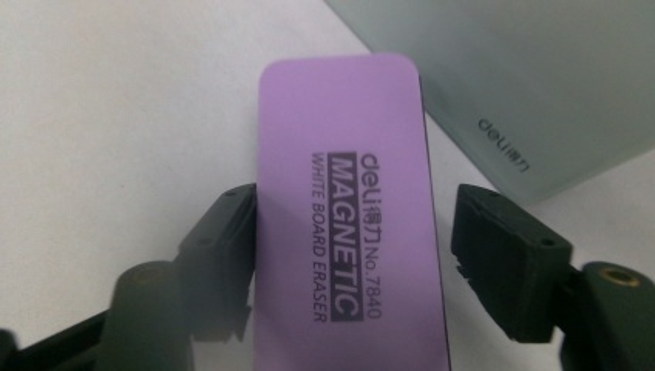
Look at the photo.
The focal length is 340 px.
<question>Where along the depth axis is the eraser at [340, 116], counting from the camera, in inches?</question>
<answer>3.3 in</answer>
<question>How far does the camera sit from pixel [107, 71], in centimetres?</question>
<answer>14.0 cm</answer>
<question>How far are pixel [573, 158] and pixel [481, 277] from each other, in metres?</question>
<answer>0.048 m</answer>
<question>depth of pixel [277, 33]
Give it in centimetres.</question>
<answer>14.1 cm</answer>
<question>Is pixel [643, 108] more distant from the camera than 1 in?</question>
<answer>yes</answer>
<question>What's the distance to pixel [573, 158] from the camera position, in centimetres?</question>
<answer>9.6 cm</answer>
